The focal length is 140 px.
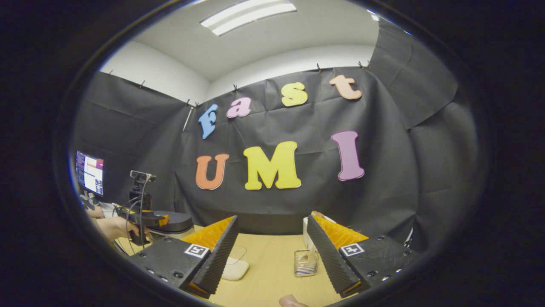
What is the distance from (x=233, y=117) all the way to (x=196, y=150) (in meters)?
0.469

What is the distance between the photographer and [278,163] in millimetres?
826

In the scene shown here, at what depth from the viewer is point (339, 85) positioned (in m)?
0.781

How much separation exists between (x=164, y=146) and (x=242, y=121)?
2.670 ft

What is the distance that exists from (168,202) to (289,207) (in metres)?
1.070

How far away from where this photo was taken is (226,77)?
1938 mm

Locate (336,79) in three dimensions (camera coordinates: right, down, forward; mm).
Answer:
(522, -764, 803)

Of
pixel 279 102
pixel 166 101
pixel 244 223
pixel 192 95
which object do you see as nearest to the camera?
pixel 244 223

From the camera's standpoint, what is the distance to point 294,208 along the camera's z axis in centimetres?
74.3

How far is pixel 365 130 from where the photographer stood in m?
0.656

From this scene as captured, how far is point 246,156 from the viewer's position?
92.3 centimetres

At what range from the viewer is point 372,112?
2.119 feet

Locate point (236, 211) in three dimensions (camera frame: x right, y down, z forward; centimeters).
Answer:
(-21.4, 33.1, 84.9)

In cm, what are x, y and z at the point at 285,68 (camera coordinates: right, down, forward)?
(22.3, -158.5, 154.3)

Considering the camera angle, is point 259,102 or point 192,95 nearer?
point 259,102

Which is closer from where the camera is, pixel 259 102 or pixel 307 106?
pixel 307 106

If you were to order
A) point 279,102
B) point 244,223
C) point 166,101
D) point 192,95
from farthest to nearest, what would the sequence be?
point 192,95
point 166,101
point 279,102
point 244,223

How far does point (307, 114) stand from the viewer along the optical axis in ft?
2.760

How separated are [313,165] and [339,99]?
1.835 feet

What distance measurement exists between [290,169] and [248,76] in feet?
6.224

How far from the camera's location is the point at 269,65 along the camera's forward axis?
65.92 inches

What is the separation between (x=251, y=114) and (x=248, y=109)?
0.087 m

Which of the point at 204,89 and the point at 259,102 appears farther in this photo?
the point at 204,89
